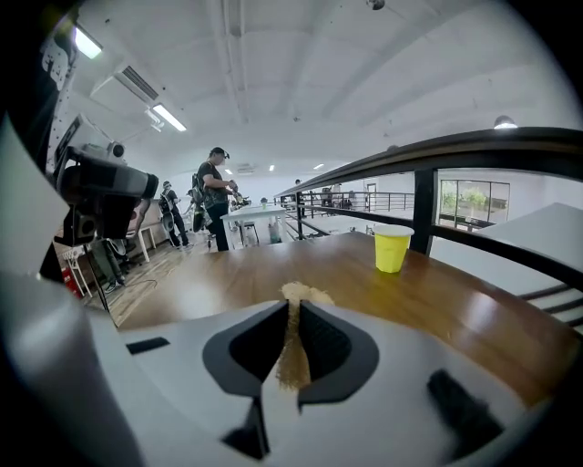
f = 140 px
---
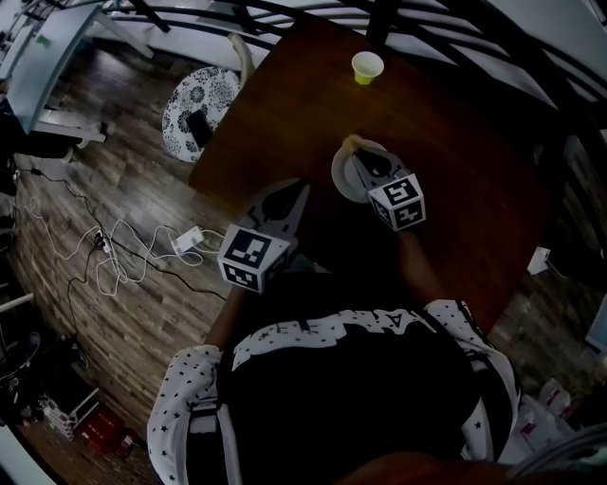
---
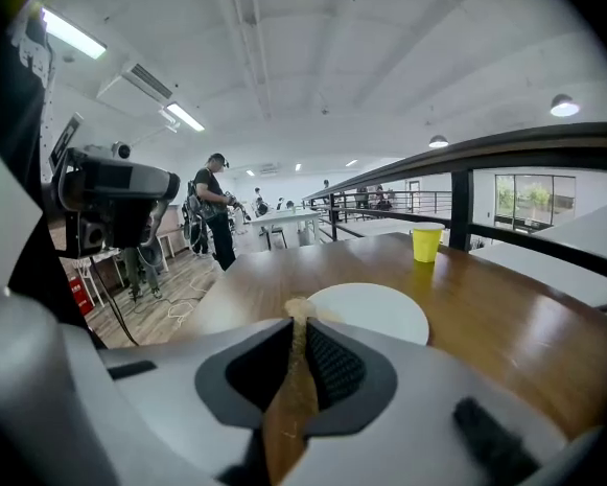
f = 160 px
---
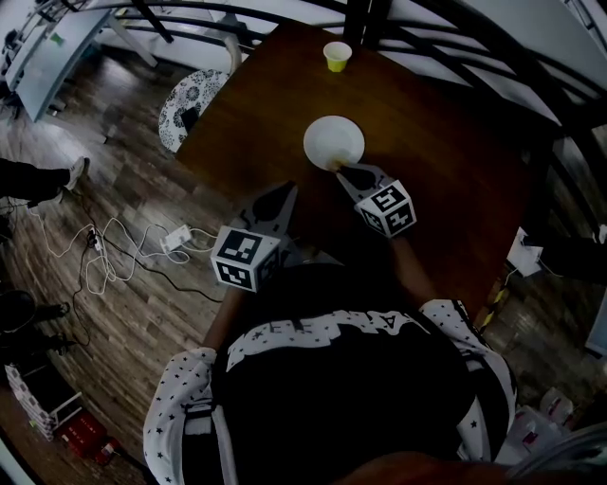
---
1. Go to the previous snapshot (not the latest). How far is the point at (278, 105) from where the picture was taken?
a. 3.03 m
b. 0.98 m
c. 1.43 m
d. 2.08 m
a
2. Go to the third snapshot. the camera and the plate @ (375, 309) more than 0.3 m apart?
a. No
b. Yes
a
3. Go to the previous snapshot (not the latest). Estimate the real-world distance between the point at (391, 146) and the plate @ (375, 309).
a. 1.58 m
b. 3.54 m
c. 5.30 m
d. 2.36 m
c
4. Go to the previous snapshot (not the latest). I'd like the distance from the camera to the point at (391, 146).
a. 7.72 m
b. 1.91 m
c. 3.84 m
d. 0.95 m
c
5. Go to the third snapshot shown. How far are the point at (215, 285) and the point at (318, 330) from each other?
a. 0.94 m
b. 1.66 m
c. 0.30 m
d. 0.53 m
c
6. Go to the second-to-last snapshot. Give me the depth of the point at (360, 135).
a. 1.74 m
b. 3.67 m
b
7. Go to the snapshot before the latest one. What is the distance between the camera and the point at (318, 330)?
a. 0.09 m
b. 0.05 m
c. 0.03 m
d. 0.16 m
a
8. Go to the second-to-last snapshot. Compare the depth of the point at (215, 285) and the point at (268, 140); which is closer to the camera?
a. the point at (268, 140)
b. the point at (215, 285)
b
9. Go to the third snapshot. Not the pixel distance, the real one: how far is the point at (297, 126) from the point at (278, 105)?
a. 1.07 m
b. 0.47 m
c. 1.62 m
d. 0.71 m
d
